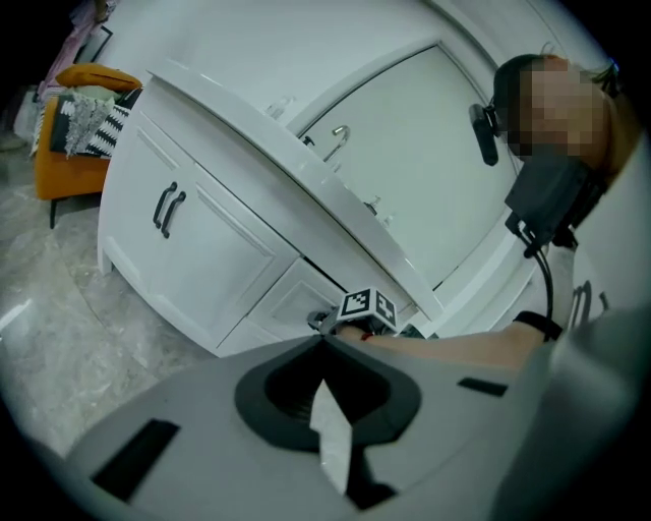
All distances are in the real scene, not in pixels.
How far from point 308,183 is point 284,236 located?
4.40 inches

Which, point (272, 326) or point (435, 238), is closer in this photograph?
point (272, 326)

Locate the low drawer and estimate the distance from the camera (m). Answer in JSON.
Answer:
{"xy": [290, 299], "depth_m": 0.339}

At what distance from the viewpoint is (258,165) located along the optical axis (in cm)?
23.5

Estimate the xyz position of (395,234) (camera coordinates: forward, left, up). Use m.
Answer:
(0.997, -0.482, 0.184)

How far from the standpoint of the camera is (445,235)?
1.018 meters

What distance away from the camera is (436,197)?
903mm

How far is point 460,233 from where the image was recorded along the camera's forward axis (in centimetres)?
101.7

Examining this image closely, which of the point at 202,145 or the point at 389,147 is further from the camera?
the point at 389,147

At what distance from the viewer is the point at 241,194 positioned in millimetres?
252

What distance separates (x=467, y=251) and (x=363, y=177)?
3.773ft

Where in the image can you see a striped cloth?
[76, 112]

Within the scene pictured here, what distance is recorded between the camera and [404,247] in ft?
3.417

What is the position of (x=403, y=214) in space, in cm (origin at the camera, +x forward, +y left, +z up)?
(94.4, -52.4, 31.6)

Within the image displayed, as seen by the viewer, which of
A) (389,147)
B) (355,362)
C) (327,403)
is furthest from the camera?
(389,147)

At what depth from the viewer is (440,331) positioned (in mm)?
1402

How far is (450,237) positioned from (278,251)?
1.326 m

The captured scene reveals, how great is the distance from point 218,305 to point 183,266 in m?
0.132

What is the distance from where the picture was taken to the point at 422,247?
3.444ft
